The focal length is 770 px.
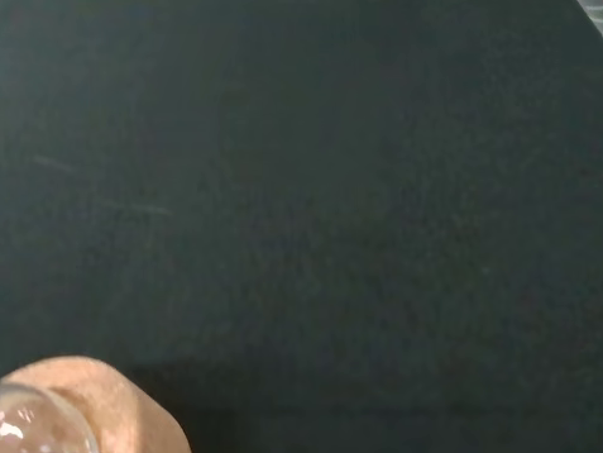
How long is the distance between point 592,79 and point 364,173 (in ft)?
0.280

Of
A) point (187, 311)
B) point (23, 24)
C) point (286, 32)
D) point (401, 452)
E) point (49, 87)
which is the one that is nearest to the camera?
point (401, 452)

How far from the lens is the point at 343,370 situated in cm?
23.1

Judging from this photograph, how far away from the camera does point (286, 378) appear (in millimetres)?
238

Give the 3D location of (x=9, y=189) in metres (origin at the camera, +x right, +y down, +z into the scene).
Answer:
(-0.141, -0.018, 0.381)

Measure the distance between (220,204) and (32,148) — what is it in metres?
0.142

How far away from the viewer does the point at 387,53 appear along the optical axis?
0.329 metres

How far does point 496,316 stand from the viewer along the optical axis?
22.2cm

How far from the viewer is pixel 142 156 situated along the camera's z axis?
0.353 m

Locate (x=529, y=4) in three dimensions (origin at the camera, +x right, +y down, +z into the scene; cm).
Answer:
(9.1, -8.9, 31.1)

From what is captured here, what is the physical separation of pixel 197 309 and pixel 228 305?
0.041 ft

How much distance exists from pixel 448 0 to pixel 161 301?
177mm

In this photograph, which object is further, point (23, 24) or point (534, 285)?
point (23, 24)

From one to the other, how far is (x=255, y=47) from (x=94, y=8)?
0.158m

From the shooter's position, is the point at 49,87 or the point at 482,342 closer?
the point at 482,342

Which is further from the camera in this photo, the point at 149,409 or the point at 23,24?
the point at 23,24

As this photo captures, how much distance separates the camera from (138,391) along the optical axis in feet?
0.733

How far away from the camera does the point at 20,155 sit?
1.312 ft

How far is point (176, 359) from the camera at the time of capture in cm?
26.2

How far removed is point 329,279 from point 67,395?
0.089 metres

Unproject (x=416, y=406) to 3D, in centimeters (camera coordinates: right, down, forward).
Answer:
(3.2, 5.0, 21.4)

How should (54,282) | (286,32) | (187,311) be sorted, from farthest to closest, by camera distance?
(286,32) > (54,282) > (187,311)

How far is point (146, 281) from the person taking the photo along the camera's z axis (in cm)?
29.5
